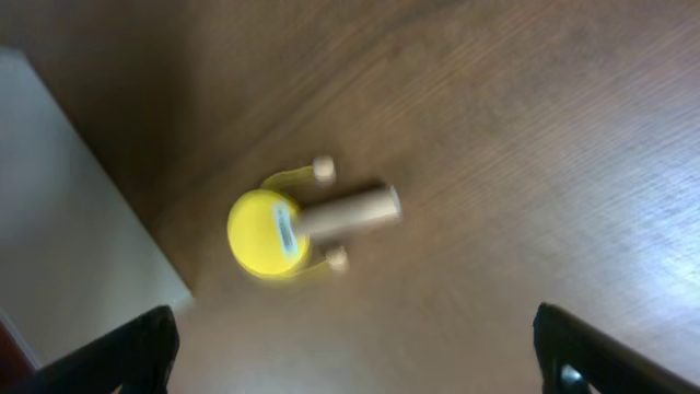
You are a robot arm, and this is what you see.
Question: Give the straight-line distance between the yellow disc at x=268, y=250 and the tool tip.
Answer: Approximately 12.0 centimetres.

